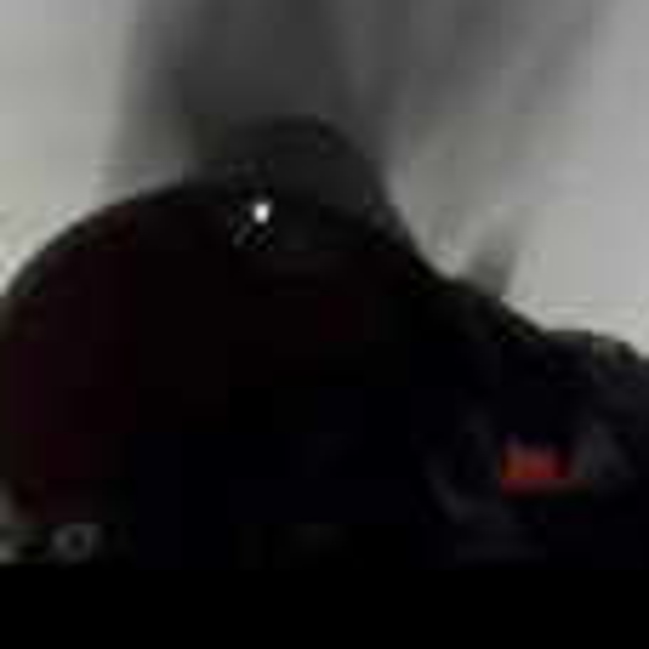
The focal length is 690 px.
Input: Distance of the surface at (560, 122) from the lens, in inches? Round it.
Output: 9
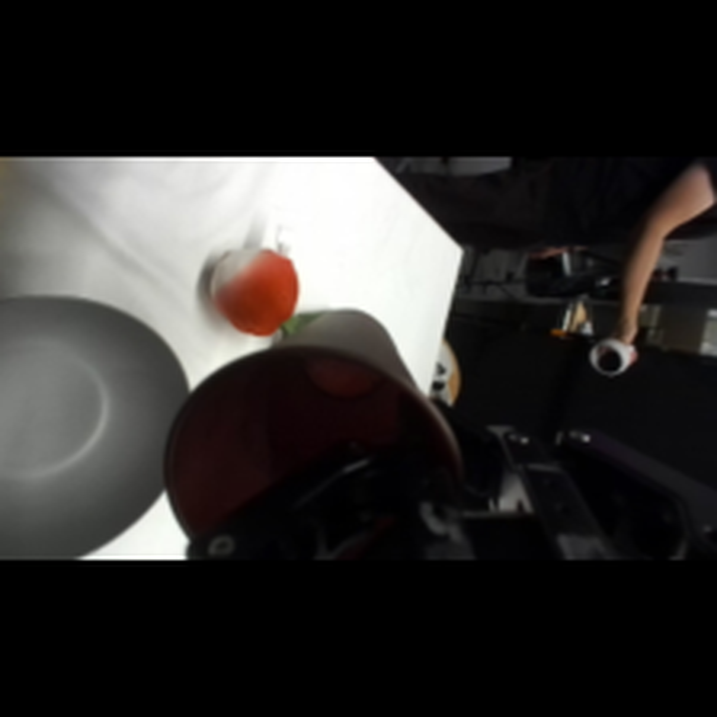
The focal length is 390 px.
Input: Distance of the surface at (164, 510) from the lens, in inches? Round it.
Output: 14
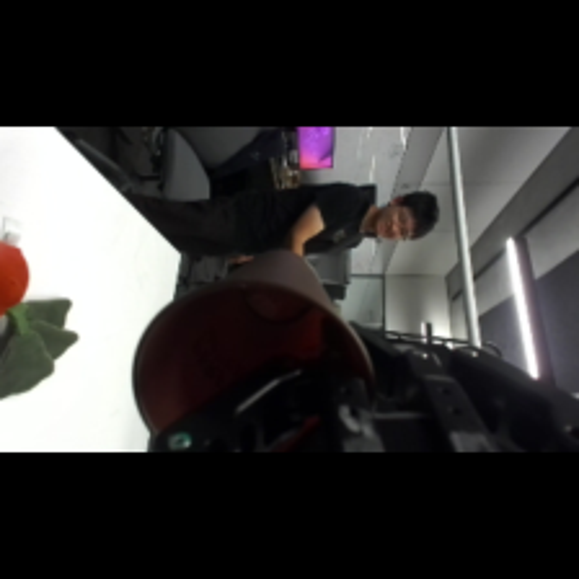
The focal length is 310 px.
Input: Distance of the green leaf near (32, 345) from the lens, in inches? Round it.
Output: 14
